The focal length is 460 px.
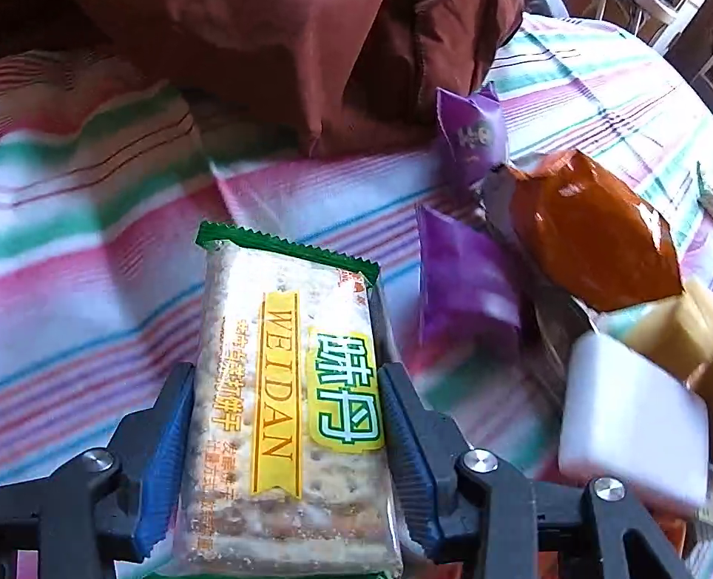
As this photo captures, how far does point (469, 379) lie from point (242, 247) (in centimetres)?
11.5

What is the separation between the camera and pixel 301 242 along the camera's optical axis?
7.51 inches

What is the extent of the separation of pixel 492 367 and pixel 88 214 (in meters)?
0.190

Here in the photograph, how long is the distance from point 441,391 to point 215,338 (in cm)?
10.7

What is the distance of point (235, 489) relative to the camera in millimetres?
88

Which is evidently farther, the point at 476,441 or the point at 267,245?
the point at 476,441

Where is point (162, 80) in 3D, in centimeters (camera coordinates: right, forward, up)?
(-9.9, 20.3, 10.9)

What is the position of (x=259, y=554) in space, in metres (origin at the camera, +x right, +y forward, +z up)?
(-0.018, 0.080, -0.055)

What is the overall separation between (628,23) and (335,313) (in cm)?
219.6

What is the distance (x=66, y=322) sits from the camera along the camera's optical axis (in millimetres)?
144

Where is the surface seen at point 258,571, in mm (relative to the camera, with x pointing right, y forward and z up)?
(-17, 78, -58)

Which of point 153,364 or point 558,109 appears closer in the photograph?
point 153,364

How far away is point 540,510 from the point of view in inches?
2.97

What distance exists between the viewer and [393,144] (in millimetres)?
238

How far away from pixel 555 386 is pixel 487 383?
0.131ft

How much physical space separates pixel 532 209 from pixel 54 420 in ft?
0.663

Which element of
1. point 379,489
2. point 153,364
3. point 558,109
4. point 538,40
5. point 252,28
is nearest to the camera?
point 379,489

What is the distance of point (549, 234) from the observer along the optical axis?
0.180 meters

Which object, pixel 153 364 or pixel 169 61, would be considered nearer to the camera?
pixel 153 364

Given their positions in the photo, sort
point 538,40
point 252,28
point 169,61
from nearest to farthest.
point 252,28
point 169,61
point 538,40

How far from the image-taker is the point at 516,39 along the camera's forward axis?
370 millimetres

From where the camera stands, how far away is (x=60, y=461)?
123 millimetres

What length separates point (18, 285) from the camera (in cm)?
13.8
